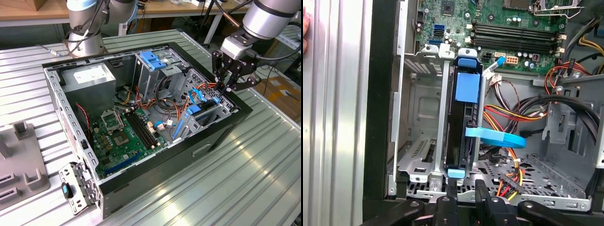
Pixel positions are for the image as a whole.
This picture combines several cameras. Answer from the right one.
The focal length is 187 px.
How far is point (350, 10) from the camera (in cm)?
31.3
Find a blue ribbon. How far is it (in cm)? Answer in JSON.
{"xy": [496, 138], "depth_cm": 16.2}
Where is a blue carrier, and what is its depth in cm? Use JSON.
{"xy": [467, 86], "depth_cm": 17.2}
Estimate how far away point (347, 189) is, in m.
0.343
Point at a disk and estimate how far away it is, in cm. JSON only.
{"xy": [460, 136], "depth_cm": 18.1}
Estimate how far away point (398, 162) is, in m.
0.218
